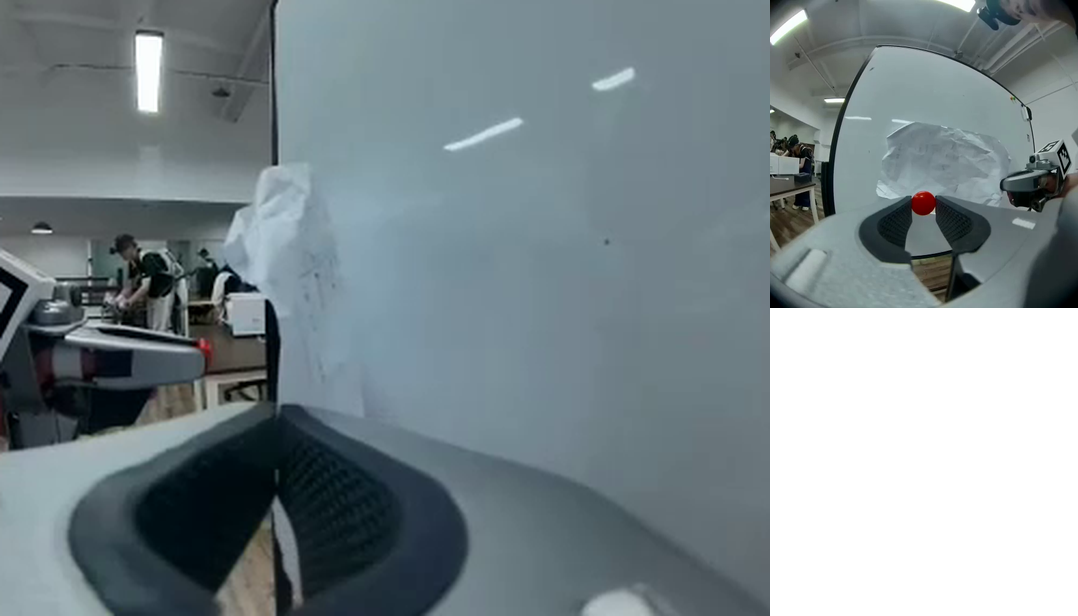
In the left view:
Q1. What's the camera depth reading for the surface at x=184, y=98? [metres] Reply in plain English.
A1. It's 3.033 m away.

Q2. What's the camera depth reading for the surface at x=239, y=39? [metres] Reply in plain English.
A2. It's 2.424 m away.

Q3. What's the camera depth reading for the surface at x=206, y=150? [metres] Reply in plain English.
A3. It's 3.537 m away.

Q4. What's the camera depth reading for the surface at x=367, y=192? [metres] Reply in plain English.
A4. It's 0.289 m away.

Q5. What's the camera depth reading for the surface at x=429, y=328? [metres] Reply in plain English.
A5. It's 0.241 m away.

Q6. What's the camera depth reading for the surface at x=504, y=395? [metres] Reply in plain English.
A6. It's 0.196 m away.

